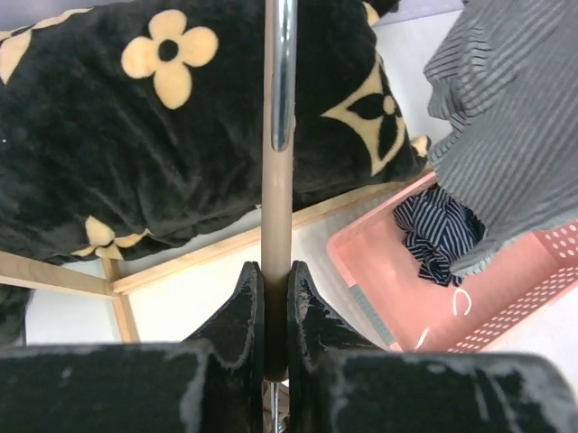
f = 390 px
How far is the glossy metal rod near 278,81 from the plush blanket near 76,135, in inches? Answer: 14.4 in
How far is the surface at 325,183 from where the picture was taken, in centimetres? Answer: 49.1 cm
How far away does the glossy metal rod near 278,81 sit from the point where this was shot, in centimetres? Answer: 10.7 cm
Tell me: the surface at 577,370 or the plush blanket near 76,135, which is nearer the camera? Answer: The plush blanket near 76,135
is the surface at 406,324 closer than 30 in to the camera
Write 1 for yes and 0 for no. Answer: 1
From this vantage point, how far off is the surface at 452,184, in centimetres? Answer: 34.9 cm
